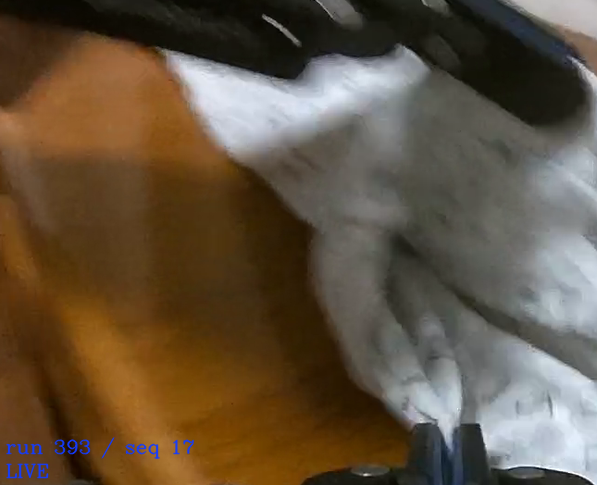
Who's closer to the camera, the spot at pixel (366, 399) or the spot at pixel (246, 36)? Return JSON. {"estimate": "spot at pixel (246, 36)"}
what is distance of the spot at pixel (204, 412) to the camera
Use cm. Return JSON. {"estimate_cm": 19.6}
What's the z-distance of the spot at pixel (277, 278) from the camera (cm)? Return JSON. {"estimate_cm": 24.5}
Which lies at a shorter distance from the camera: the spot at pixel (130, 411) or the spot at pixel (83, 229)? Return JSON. {"estimate": "spot at pixel (130, 411)"}
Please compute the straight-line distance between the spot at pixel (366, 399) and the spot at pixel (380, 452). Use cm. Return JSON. {"estimate_cm": 1.9}
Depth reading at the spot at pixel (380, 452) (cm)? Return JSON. {"estimate_cm": 18.8}
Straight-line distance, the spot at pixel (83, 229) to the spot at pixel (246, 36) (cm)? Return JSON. {"estimate_cm": 16.2}
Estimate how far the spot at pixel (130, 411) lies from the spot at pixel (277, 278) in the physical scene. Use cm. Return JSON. {"estimate_cm": 7.4}
